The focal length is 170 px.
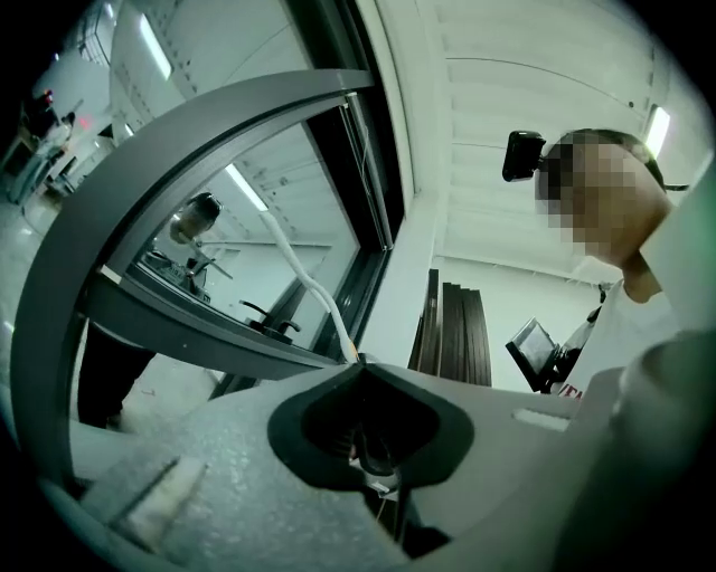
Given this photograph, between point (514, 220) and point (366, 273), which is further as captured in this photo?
point (514, 220)

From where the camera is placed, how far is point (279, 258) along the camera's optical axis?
3113 millimetres

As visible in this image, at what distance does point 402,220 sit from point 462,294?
0.669 m

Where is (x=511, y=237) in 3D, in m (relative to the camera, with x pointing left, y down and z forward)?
(-1.806, -0.548, 1.598)

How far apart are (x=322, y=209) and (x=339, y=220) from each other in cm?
29.9

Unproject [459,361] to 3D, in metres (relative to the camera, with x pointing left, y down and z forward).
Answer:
(-0.530, 0.428, 0.793)

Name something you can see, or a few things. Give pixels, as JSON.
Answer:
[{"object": "squeegee", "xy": [313, 289]}]

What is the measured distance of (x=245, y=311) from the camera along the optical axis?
259.2cm

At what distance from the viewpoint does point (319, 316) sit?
2.982ft

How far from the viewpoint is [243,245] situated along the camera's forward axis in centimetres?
389.7

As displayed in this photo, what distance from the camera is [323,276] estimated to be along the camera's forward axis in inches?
41.62

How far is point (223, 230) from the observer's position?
13.104ft

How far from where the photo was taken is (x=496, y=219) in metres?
1.526

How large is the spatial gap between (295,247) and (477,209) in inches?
118.04

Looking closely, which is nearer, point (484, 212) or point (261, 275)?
point (484, 212)

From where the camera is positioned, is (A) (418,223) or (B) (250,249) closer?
(A) (418,223)

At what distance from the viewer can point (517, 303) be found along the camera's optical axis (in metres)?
1.627

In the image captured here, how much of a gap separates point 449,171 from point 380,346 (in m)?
1.587
